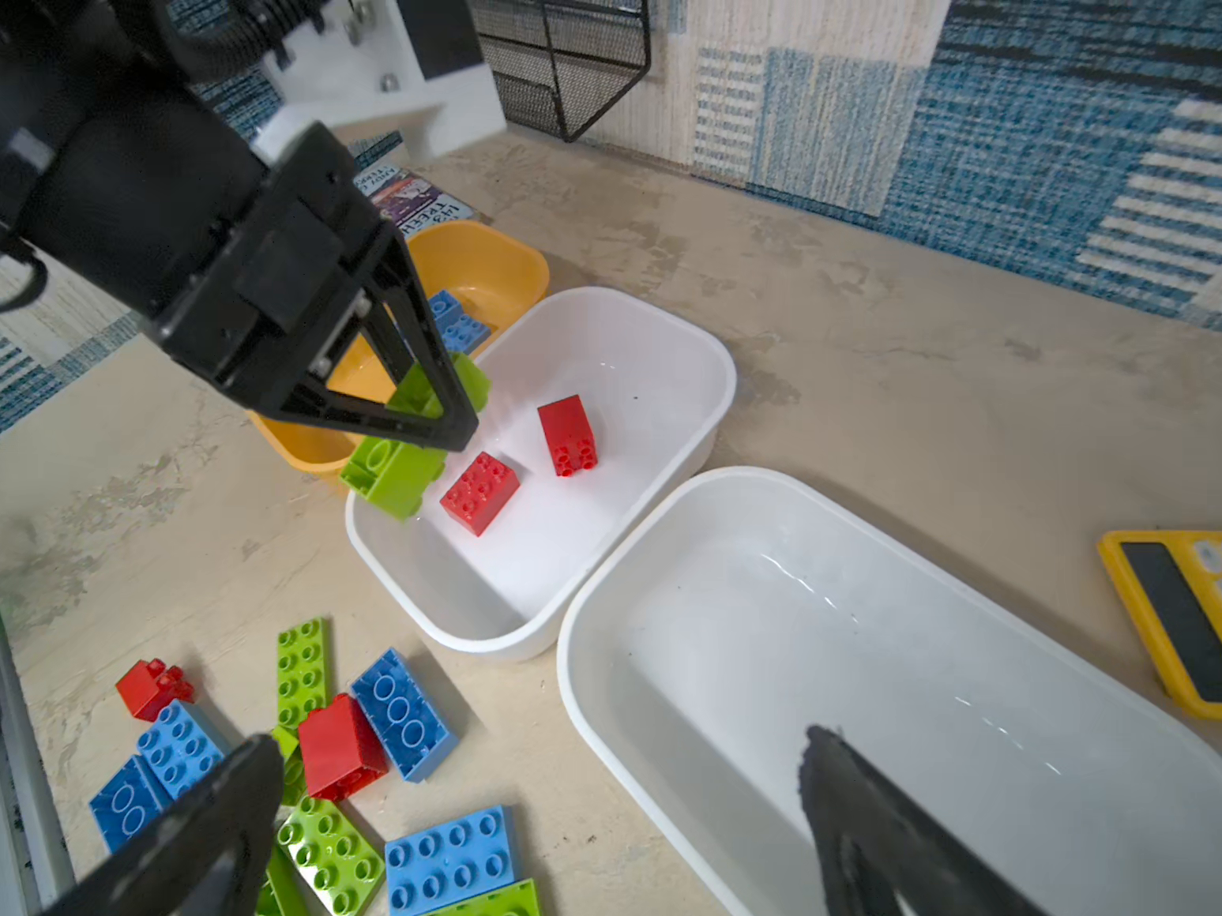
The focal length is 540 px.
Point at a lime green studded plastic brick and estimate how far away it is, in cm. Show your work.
Location: (336, 860)
Edges: (295, 809), (369, 902)
Span in the image = √((369 − 295)² + (902 − 809)²) = 119 px
Actual span ≈ 6.3 cm
Distance from the camera = focal length × actual span ÷ span in the image = 540 × 6.3 ÷ 119 = 28.6 cm
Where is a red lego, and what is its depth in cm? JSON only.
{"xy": [336, 738], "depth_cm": 29.5}
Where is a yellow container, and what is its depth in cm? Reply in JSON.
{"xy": [473, 261], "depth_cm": 49.7}
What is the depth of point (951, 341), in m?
0.38
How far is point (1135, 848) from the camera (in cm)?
22.0
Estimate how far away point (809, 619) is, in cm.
30.1
